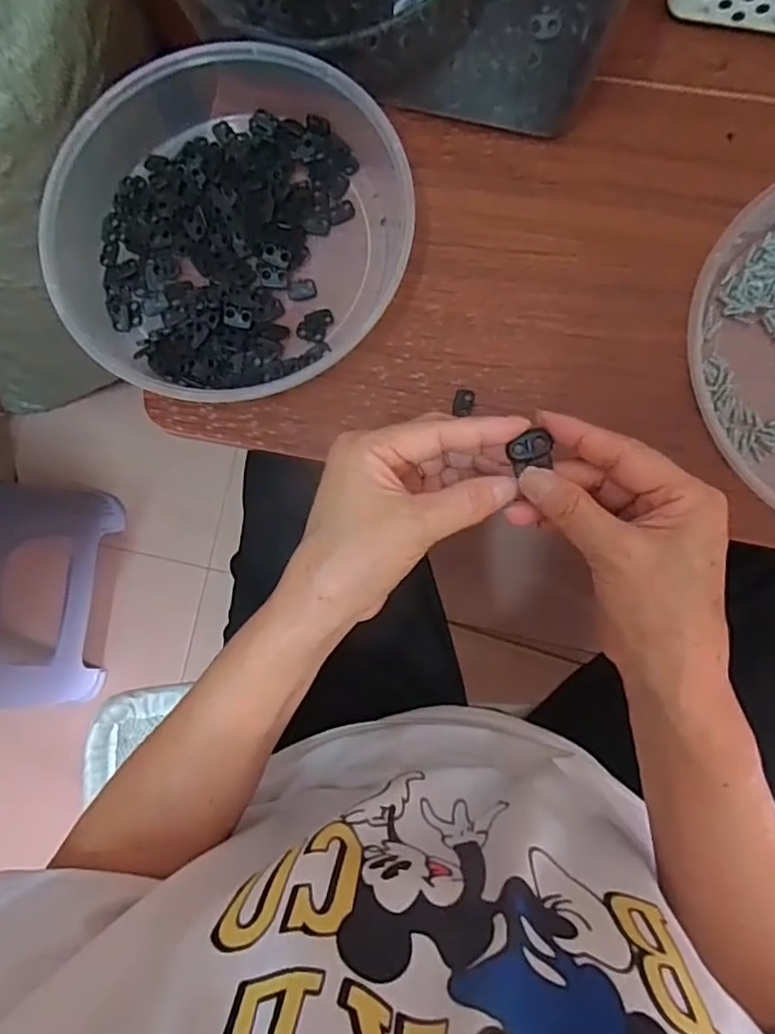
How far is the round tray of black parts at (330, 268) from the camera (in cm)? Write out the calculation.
Opposite edges: (38, 222), (416, 222)
True span ≈ 24.1 cm
Span in pixels = 416 − 38 = 378 px
Focal length ≈ 620 px
Distance = focal length × true span ÷ span in pixels = 620 × 24.1 ÷ 378 = 39.5 cm
